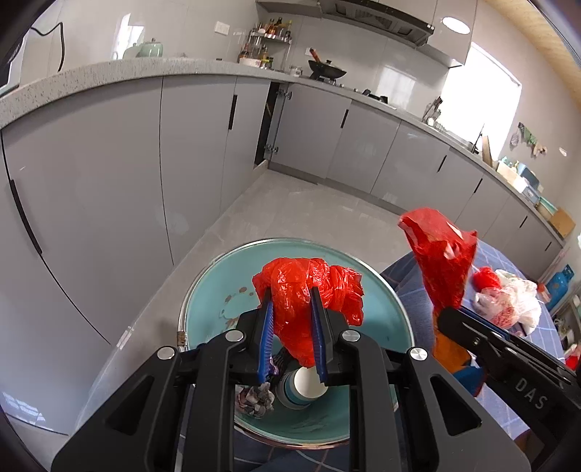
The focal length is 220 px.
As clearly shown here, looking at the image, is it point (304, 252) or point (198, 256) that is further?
point (198, 256)

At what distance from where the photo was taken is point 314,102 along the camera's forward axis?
4.463 ft

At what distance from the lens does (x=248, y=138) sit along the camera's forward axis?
104.9 cm

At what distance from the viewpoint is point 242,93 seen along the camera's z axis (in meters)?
0.756

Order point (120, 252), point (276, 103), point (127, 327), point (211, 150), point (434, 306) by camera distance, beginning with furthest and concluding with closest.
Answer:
point (276, 103)
point (211, 150)
point (127, 327)
point (120, 252)
point (434, 306)

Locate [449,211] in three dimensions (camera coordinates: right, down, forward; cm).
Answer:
(135.3, -23.9, 156.6)

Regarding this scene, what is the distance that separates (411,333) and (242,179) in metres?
1.201

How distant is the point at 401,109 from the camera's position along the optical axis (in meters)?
1.657

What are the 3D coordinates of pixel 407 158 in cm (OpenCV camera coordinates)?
(86.5, -59.6, 143.5)

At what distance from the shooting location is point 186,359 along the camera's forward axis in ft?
0.223

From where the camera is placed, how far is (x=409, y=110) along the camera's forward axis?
5.356 feet

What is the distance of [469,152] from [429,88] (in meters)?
0.777

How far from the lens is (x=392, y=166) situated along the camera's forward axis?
1.504 meters

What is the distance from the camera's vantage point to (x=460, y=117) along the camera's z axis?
1489mm

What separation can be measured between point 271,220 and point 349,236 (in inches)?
19.43

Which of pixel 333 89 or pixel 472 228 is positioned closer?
pixel 333 89

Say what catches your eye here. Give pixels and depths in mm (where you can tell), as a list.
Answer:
- wok (326,74): 1355 mm
- green kettle (146,49)
- range hood (377,14)
- spice rack (267,35)
- speckled grey countertop (108,73)

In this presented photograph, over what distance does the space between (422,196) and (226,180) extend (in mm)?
1477
